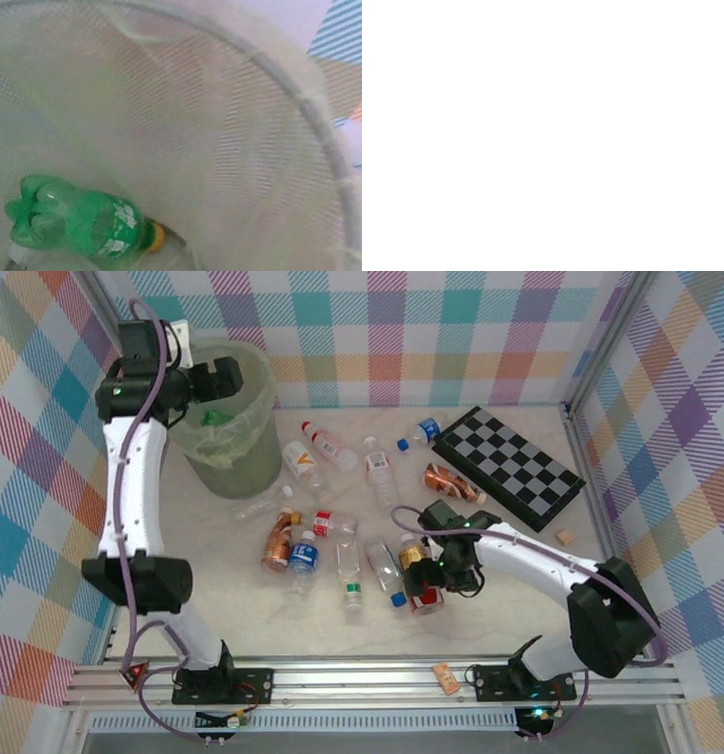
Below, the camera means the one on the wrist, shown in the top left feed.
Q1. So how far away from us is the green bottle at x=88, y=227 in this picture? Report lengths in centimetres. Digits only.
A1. 38.1

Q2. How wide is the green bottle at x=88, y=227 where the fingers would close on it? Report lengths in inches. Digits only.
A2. 2.2

